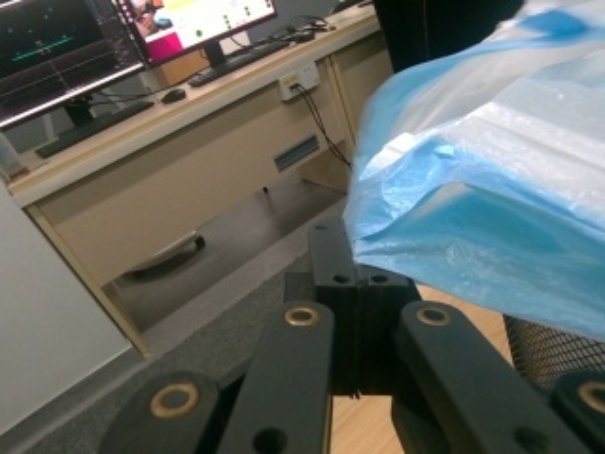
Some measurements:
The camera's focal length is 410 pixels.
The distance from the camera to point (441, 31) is 1.35 meters.
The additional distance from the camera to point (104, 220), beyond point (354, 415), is 0.93 meters.
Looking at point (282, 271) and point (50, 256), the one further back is point (282, 271).
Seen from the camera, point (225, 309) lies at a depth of 1.56 meters.
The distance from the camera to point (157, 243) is 1.44 meters.
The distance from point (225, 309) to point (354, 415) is 1.23 meters.
